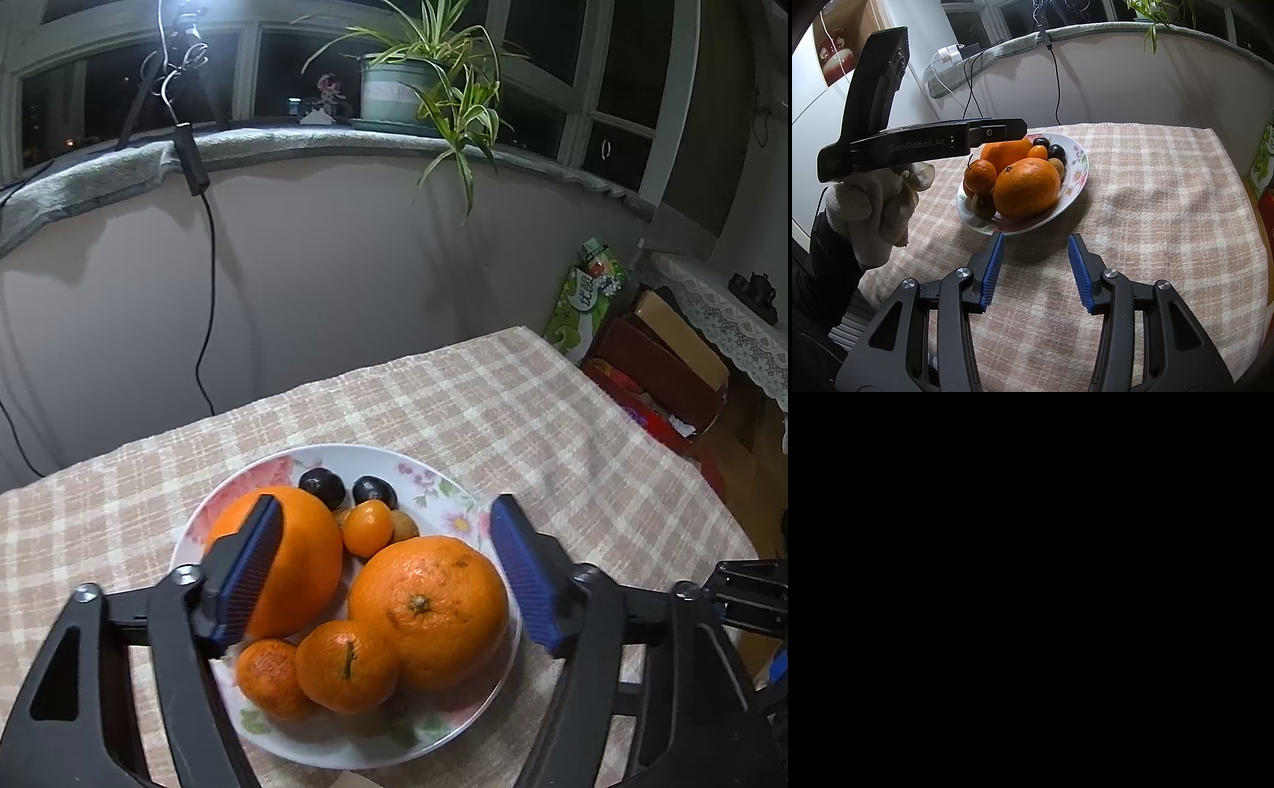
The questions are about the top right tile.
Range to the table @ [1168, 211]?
It's 17 cm away.
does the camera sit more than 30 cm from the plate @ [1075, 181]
no
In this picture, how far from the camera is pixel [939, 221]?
It's roughly 27 cm from the lens.
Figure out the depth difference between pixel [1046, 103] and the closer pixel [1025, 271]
It's 30 cm deeper.
